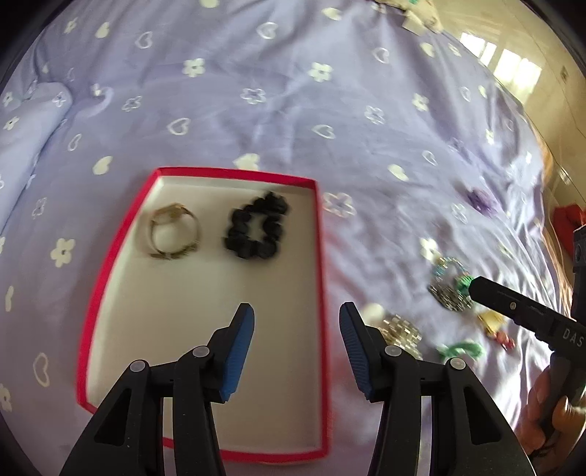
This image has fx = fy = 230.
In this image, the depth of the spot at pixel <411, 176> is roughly 343mm.
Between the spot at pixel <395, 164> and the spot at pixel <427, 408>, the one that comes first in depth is the spot at pixel <427, 408>.
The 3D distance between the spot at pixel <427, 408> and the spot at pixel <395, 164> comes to 365mm.
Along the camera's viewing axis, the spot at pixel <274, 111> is 339mm out.
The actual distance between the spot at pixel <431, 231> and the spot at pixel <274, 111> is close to 323mm.
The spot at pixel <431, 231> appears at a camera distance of 287mm.
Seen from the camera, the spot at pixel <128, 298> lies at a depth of 175mm.
